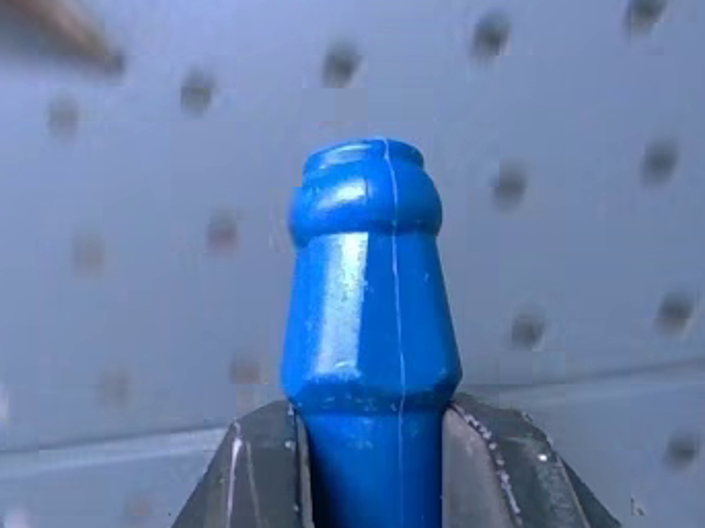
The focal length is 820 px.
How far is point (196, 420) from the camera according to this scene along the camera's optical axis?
0.454 ft

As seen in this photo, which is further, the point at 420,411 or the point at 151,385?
the point at 151,385

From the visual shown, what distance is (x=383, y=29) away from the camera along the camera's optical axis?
13.6 centimetres

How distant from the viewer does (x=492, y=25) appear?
13.6 centimetres

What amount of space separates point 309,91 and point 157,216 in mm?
33

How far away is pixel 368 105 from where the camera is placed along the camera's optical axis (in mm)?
137

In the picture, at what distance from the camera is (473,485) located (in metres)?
0.080

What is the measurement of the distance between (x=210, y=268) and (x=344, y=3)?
48 mm

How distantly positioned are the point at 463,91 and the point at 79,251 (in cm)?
7.0

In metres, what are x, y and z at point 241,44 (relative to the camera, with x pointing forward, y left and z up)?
(0.137, 0.018, 0.036)

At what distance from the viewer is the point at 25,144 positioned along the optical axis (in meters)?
0.137

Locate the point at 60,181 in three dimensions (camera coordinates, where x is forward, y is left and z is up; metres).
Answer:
(0.137, 0.050, 0.014)

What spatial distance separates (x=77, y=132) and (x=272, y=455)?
0.081 m

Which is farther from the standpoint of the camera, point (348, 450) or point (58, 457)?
point (58, 457)

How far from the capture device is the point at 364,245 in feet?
0.314

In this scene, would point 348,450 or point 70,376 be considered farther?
point 70,376

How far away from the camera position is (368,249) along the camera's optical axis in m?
0.096

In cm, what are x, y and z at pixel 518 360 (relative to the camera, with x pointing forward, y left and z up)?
(13.8, -2.8, -1.7)

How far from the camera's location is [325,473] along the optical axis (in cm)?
8.9

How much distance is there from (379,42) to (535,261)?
44 mm
